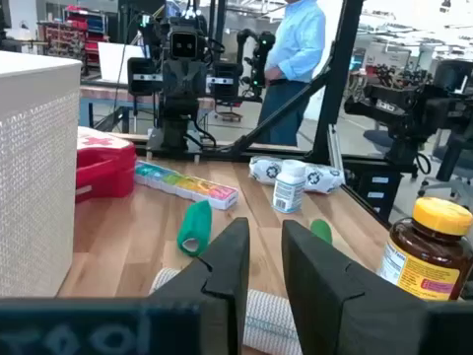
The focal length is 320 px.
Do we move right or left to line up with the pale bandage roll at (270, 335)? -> Right
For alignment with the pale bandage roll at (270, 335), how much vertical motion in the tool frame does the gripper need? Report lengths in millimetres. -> Down: 166 millimeters
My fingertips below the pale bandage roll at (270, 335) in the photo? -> No
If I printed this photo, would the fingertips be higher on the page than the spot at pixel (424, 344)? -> Yes
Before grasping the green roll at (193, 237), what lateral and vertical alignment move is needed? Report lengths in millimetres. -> Left: 72 millimeters / down: 156 millimeters
